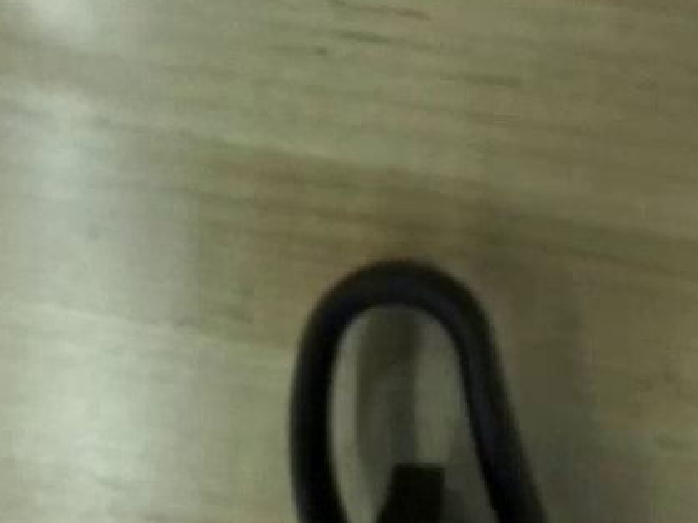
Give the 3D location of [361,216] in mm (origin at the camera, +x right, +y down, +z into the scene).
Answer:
(2, -6, 167)

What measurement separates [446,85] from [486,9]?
0.036ft

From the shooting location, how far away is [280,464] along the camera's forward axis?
173mm

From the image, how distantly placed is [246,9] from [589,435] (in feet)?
0.239

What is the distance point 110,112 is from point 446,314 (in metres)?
0.054

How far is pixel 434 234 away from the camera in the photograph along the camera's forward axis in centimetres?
16.5

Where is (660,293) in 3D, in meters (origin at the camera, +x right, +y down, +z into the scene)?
(0.041, 0.004, 0.159)

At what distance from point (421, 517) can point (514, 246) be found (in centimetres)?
4.2

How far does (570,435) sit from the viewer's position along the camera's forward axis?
16.3 cm

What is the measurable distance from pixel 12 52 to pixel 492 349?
7.6 centimetres

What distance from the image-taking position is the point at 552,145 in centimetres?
16.1

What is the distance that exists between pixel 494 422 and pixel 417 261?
2.4 cm

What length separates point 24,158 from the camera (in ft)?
0.583

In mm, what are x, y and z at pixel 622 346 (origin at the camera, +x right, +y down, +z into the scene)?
(37, 11, 161)

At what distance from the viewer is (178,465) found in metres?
0.176

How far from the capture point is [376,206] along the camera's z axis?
0.167 meters

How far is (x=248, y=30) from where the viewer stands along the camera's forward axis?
16.9 cm

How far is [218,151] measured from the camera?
17.1 cm
